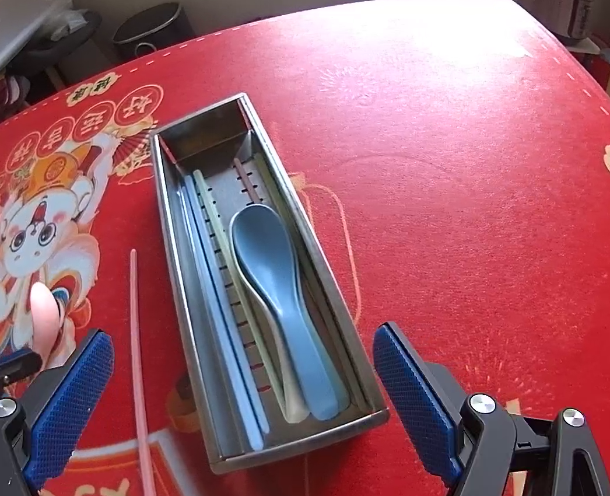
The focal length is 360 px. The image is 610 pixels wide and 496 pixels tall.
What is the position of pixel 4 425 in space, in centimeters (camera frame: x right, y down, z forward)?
(-6.7, 4.3, 5.4)

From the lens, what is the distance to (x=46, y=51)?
0.71m

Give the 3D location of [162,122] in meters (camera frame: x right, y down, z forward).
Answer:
(-0.155, -0.142, 0.363)

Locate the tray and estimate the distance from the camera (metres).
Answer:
[181,270], 0.222 metres

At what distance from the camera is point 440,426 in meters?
0.08

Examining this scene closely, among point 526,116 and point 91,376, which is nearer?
point 91,376

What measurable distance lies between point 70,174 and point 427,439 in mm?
428

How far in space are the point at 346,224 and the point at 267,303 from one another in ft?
0.29

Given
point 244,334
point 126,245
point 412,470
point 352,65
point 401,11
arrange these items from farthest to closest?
point 401,11 → point 352,65 → point 126,245 → point 244,334 → point 412,470

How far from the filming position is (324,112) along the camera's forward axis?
32.8cm

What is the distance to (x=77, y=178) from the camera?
34.4cm

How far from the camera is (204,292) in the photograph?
248 mm

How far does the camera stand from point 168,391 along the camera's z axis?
221 mm

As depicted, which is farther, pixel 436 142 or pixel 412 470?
pixel 436 142

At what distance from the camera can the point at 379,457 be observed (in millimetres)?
186

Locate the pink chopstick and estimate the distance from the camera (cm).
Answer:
[137,384], 22.1 cm

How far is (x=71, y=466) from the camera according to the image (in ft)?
0.63

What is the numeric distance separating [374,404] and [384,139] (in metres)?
0.22

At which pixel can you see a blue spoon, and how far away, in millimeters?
[275, 283], 226 millimeters

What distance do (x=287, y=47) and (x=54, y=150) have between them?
33.7 centimetres
